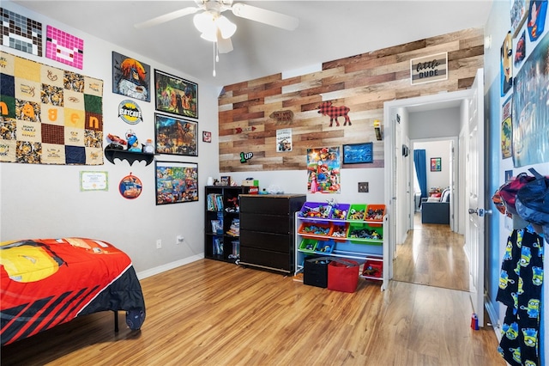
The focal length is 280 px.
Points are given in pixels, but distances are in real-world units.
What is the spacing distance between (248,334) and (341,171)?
2193 mm

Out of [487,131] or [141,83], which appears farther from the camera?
[141,83]

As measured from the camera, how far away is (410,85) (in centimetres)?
317

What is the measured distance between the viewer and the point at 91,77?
2994mm

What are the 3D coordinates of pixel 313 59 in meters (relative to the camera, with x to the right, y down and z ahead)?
(0.50, -1.58, 3.60)

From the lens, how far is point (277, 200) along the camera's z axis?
3545 mm

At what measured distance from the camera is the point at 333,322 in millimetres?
2326

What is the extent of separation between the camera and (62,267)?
1824 millimetres

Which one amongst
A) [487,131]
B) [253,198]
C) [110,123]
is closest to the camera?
[487,131]

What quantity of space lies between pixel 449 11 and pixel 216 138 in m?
3.37

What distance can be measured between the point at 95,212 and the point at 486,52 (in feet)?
13.9

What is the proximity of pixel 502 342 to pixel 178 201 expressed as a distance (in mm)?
3587

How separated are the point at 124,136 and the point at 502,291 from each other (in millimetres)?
3643

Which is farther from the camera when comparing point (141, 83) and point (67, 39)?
point (141, 83)

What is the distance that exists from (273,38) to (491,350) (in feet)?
10.9

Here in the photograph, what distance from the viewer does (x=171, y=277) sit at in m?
3.42

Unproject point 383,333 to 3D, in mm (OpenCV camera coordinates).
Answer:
(830, 1152, 2145)

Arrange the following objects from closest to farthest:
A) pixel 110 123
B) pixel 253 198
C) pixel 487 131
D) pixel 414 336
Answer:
1. pixel 414 336
2. pixel 487 131
3. pixel 110 123
4. pixel 253 198

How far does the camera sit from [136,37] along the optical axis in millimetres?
3025

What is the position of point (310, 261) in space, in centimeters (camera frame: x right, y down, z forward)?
(42, 90, 322)

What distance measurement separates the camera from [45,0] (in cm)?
242

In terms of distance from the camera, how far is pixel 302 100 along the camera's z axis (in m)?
3.86
